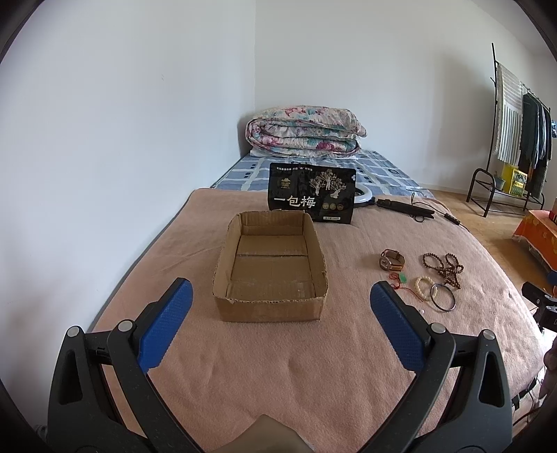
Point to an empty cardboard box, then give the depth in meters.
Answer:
(272, 268), 0.415 meters

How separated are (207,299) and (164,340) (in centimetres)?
29.5

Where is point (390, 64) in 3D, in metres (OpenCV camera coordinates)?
(0.930, -1.297, 1.272)

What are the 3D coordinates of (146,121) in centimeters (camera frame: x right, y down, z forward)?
(-33.6, -24.8, 42.4)

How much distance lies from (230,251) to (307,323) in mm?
204

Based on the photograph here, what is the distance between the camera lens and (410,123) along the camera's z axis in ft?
4.912

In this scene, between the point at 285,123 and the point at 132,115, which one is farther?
the point at 285,123

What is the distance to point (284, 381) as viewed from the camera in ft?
0.741

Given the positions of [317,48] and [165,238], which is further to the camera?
[317,48]

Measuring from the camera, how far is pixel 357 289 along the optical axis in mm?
365

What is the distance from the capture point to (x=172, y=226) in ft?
1.814

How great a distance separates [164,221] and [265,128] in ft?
2.893

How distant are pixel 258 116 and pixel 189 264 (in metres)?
1.015

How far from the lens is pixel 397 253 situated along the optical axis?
0.425 metres

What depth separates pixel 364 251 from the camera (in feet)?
1.524

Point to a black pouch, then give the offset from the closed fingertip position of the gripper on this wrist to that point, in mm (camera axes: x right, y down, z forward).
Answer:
(312, 197), offset (88, -94, 437)

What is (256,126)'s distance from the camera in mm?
1186

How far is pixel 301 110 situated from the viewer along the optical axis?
45.64 inches

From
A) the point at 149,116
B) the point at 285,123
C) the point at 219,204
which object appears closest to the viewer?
the point at 149,116

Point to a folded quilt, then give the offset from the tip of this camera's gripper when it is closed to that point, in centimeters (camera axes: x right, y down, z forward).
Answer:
(303,131), offset (14.6, -56.8, 108.5)
